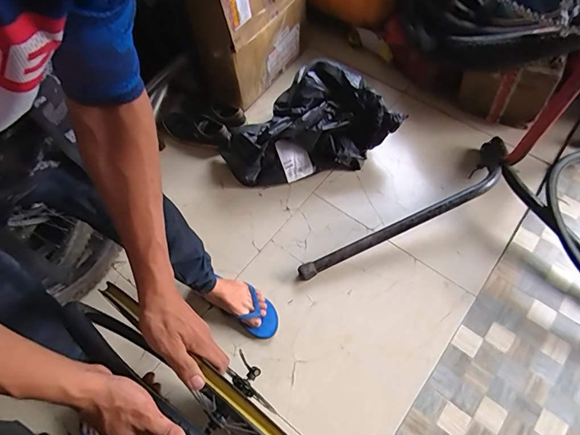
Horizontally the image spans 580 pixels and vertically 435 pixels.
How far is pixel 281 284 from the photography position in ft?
4.017

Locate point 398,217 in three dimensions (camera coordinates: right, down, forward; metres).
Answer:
(0.347, 0.001, 1.310)

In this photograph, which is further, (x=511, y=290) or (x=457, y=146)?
(x=457, y=146)

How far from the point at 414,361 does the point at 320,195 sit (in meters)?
0.587

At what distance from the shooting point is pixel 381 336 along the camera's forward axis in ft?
3.833

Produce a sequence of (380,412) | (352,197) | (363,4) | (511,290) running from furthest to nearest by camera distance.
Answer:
(363,4)
(352,197)
(511,290)
(380,412)

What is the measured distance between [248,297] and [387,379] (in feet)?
1.443

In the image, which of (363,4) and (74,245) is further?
(363,4)

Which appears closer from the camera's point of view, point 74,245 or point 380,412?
point 380,412

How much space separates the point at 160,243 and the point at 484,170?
118.7cm

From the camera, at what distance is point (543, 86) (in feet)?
4.223

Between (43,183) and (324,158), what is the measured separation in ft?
3.062

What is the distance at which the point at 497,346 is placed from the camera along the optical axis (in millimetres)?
1120

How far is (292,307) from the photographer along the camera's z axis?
3.912ft

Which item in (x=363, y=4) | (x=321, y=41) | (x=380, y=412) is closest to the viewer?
(x=380, y=412)

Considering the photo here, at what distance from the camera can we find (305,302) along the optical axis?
3.928ft

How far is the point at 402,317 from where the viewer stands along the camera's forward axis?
46.66 inches

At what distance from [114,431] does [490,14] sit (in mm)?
1397

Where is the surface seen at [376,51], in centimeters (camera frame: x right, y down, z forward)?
(34.9, -66.9, 164.7)

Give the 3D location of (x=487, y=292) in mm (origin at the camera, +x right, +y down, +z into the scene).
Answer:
(574, 219, 1187)

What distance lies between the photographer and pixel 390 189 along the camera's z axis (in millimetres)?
1391

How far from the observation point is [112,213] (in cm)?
46.3

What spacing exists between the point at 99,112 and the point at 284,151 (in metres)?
0.958
